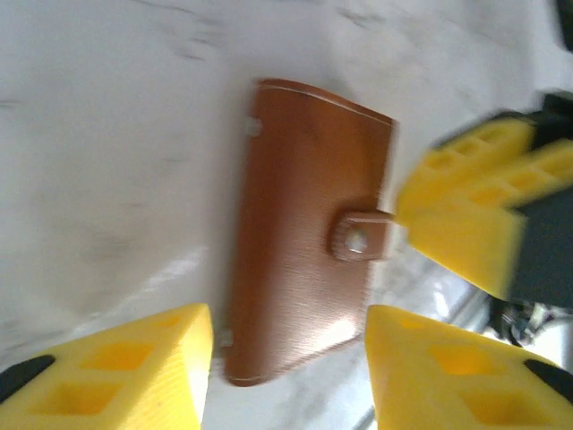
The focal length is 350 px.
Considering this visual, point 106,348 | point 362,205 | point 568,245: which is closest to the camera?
point 106,348

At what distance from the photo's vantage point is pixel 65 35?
0.087m

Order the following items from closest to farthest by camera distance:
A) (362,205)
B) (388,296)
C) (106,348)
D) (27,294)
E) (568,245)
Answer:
(106,348), (27,294), (568,245), (362,205), (388,296)

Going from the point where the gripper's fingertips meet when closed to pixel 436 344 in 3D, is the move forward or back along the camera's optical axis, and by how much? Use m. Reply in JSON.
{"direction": "back", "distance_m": 0.026}

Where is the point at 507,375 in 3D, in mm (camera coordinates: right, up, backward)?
(37, -27, -59)

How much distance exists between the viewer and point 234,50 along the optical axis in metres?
0.117

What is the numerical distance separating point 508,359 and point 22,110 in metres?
0.118

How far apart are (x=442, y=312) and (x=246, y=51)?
225 millimetres

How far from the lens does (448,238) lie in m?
0.126

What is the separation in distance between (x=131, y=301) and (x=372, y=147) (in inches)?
4.14

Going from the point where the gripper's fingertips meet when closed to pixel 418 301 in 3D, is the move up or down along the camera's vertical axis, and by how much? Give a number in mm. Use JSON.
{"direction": "down", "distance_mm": 28}

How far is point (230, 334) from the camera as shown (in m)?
0.125

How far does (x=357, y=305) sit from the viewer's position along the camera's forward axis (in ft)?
0.516

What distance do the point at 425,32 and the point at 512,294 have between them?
140mm

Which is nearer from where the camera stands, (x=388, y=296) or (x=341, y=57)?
(x=341, y=57)

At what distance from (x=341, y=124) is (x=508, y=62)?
0.210 m

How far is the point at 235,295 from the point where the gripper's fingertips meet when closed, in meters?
0.036

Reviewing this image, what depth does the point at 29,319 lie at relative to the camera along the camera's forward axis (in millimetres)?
92

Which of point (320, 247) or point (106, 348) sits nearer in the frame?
point (106, 348)

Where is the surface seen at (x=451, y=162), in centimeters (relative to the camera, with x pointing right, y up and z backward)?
(7.2, 2.2, -15.0)

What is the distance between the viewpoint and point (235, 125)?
0.122 m

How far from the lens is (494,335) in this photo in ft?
1.098

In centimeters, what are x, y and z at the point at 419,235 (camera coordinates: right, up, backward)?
(5.2, -0.8, -13.5)

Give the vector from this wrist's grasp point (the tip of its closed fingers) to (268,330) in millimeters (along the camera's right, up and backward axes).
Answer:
(-7, -11, -28)

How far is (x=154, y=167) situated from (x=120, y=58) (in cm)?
3.1

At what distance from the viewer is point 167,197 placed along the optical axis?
111 mm

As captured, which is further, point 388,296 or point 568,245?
point 388,296
